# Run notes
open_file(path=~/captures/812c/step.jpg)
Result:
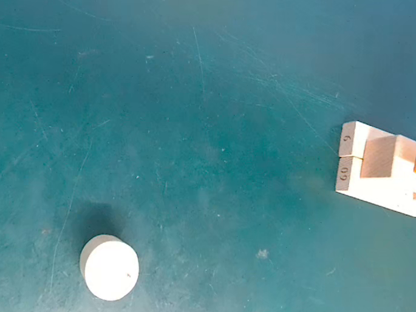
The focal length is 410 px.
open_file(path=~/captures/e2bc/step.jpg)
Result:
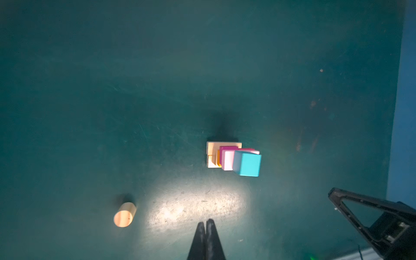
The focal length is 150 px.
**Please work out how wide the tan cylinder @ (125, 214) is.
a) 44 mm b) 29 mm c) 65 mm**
b

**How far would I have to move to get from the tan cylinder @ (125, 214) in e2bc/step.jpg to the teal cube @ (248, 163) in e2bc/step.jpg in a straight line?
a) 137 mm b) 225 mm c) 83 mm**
b

